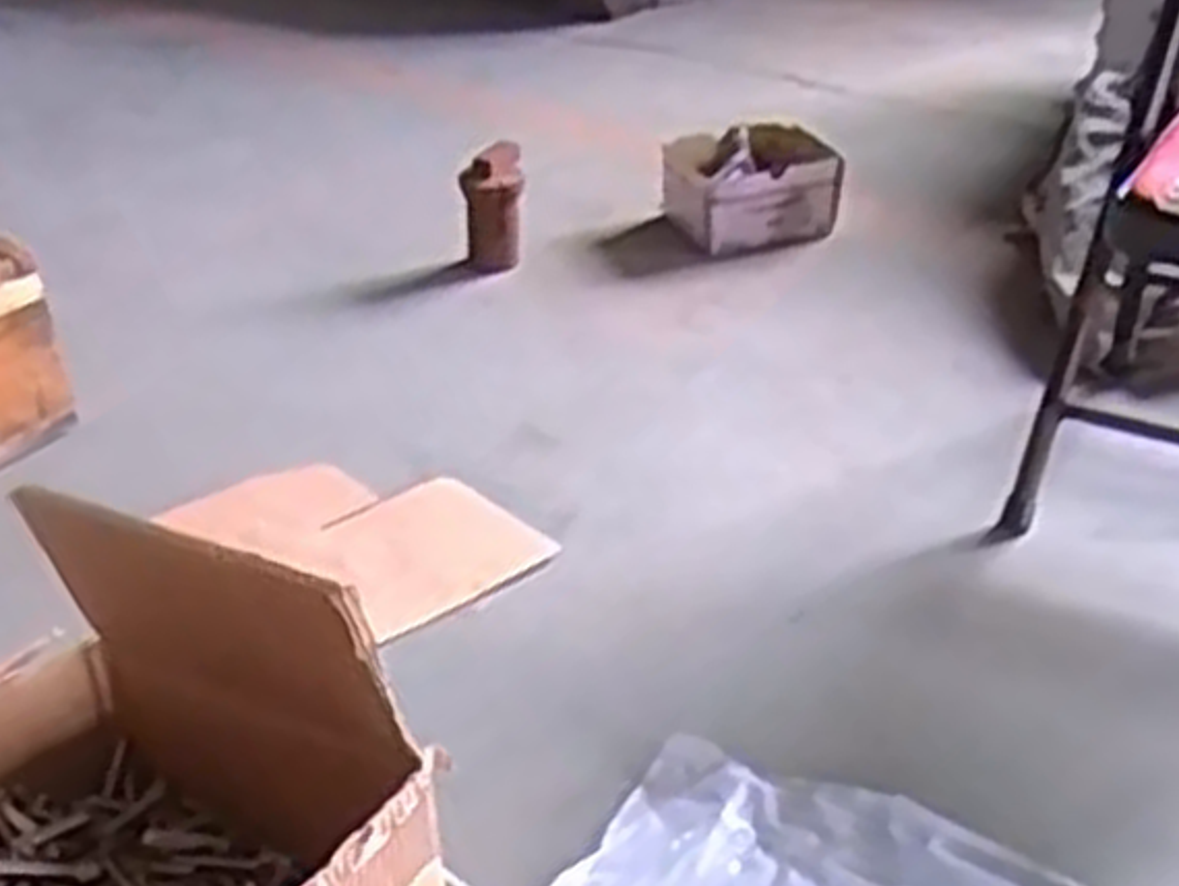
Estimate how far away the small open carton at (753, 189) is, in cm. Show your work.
Edge pixels: (662, 189), (842, 189)
Physical size ≈ 20.2 cm
Size in pixels = 842 - 662 = 180 px
Focal length ≈ 1570 px
Depth = focal length × physical size / size in pixels = 1570 × 20.2 / 180 = 176.2 cm
